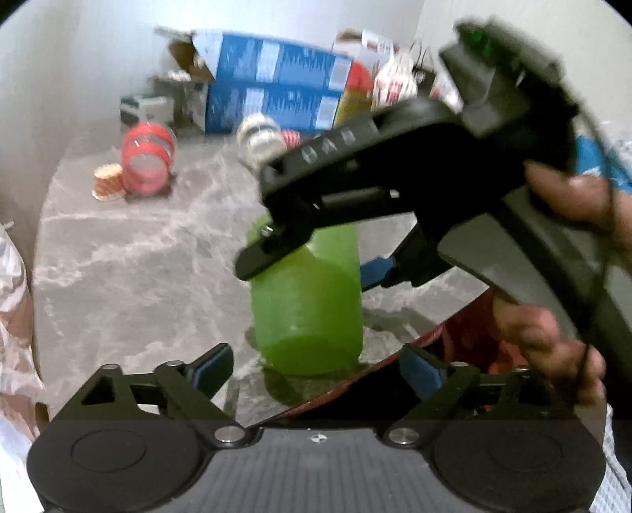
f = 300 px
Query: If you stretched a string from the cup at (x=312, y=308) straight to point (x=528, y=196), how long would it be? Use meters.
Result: 0.112
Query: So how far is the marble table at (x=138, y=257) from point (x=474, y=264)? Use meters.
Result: 0.239
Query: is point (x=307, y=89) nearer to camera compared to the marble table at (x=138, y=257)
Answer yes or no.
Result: No
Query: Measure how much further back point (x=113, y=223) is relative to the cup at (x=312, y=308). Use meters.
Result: 0.092
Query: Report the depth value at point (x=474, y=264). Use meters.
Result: 0.095
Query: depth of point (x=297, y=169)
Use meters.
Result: 0.101
